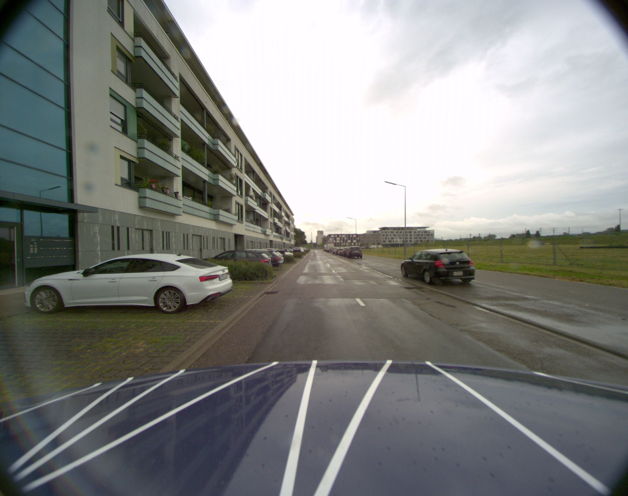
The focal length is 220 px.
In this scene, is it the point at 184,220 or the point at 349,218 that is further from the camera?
the point at 349,218

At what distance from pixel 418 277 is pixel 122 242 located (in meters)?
14.8

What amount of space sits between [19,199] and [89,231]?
3.14 meters

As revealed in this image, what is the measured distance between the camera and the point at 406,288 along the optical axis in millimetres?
9455

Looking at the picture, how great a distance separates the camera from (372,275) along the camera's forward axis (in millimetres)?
13351

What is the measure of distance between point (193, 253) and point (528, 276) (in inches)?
841

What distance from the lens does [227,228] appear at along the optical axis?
25102 millimetres

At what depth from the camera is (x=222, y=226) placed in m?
23.8

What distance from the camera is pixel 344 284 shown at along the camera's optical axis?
10.3 metres

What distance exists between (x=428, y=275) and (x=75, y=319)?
1104 cm

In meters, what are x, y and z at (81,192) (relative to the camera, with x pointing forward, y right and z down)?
(9.45, -10.02, -2.48)

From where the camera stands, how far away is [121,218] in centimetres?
1142

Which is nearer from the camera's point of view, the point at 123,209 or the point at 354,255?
the point at 123,209

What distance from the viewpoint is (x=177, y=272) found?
17.6 ft

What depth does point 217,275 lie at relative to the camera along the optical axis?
579 centimetres

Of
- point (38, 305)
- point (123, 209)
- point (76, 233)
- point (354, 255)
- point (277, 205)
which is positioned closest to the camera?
point (38, 305)

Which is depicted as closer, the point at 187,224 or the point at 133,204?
the point at 133,204

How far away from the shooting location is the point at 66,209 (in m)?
8.13

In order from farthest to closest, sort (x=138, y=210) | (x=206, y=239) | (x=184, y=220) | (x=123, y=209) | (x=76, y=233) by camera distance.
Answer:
(x=206, y=239) > (x=184, y=220) > (x=138, y=210) > (x=123, y=209) > (x=76, y=233)

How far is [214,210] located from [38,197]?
14015mm

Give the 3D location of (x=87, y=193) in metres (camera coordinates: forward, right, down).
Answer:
(9.71, -10.02, -2.52)

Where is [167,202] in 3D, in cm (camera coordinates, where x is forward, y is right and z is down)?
(1433, -961, -314)

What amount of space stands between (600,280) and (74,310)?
1752cm
